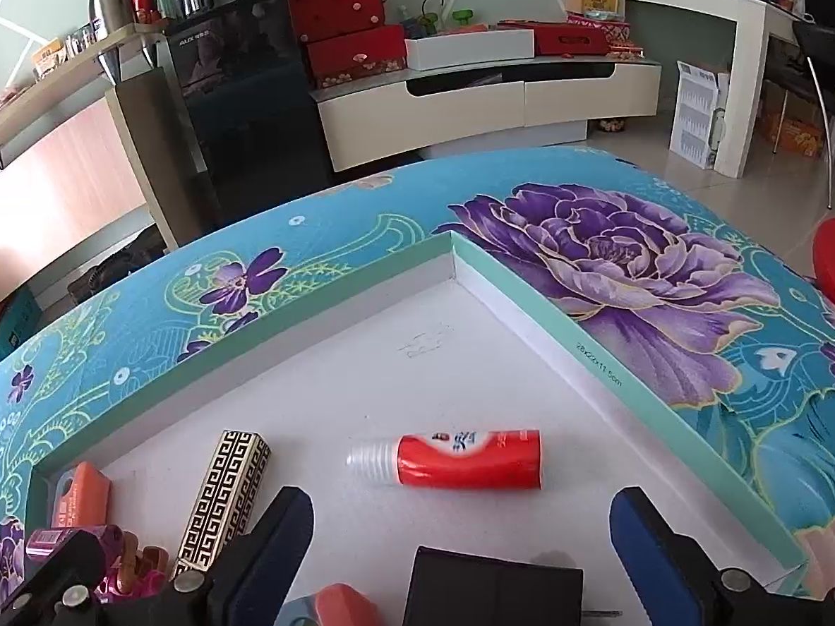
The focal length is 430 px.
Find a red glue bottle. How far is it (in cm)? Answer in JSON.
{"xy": [461, 460], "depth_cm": 15.0}
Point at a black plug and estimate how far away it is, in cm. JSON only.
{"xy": [493, 619], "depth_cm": 10.8}
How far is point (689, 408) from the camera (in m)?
0.174
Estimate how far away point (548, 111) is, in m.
1.249
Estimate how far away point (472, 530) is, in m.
0.153
